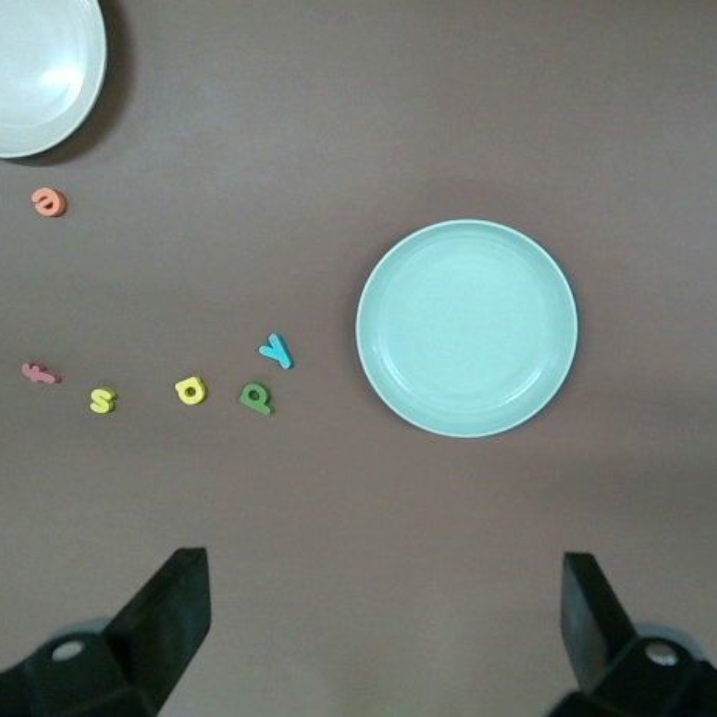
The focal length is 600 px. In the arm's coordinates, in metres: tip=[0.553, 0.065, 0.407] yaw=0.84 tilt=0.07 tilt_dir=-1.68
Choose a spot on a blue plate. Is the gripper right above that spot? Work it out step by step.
Blue plate: at (466, 328)
Going straight down, the gripper lands at: (439, 342)
Error right in the picture ≈ 0.026 m
Error up in the picture ≈ 0.013 m
Picture right, in the arm's axes = (cos(yaw), sin(yaw)) = (cos(0.84), sin(0.84)) = (0.667, 0.745)
Picture up, in the arm's axes = (-sin(yaw), cos(yaw)) = (-0.745, 0.667)
Move = error right × picture right + error up × picture up = 0.026 × (0.667, 0.745) + 0.013 × (-0.745, 0.667) = (0.008, 0.028) m
New position = tip + move = (0.553, 0.065) + (0.008, 0.028) = (0.561, 0.093) m
Distance to move = √(0.008² + 0.028²) = 0.029 m
Lined up (within 0.02 m)? 0.029 ≥ 0.02, so no
